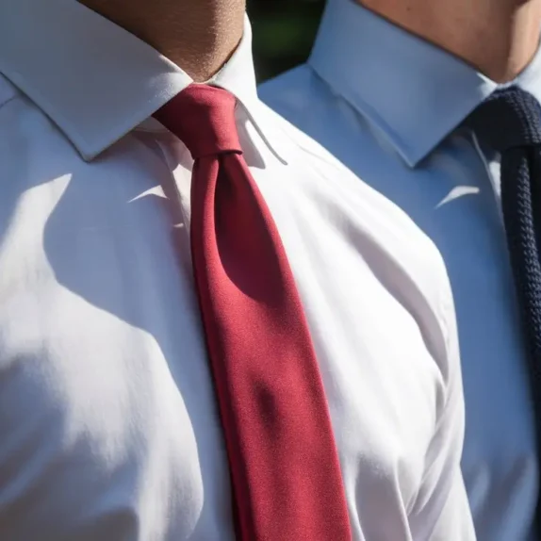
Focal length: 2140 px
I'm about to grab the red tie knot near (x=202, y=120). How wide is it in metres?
0.04 meters
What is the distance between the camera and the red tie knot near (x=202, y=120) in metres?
1.24 meters
